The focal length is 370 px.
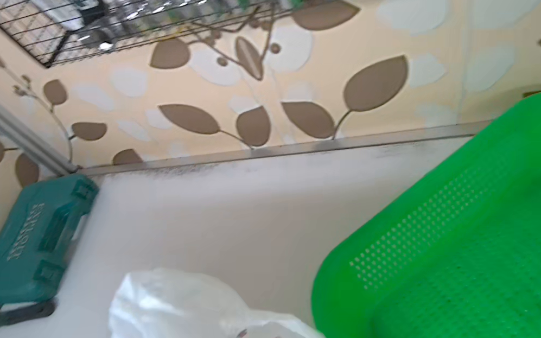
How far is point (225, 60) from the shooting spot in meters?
0.532

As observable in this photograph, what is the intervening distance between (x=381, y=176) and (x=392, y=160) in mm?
29

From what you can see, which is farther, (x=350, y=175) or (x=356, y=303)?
(x=350, y=175)

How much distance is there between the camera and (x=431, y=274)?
433 millimetres

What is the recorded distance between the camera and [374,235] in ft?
1.317

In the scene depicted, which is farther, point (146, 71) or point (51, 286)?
point (51, 286)

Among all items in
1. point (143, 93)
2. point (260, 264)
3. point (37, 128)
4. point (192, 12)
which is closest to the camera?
point (192, 12)

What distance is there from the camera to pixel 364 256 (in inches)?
15.93

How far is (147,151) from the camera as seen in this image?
716 mm

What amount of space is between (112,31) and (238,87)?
0.258 m

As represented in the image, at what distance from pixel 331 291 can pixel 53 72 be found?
54.7 centimetres

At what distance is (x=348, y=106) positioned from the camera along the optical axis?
575 mm

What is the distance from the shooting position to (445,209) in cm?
42.9

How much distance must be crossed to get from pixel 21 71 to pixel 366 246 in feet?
2.024

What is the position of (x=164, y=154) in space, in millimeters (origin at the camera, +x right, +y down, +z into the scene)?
(-209, -27, 718)

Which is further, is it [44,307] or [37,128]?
[37,128]

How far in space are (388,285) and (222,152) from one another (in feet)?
1.226

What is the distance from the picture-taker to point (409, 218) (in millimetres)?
410

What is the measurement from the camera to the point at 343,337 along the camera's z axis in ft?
1.245

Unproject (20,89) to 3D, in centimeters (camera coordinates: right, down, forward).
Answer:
(-45.1, -13.4, 64.8)

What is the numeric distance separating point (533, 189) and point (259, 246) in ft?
1.168

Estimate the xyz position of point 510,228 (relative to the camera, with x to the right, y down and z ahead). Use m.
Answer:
(0.276, 0.064, 0.425)

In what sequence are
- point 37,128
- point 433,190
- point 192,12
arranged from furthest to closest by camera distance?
point 37,128
point 433,190
point 192,12
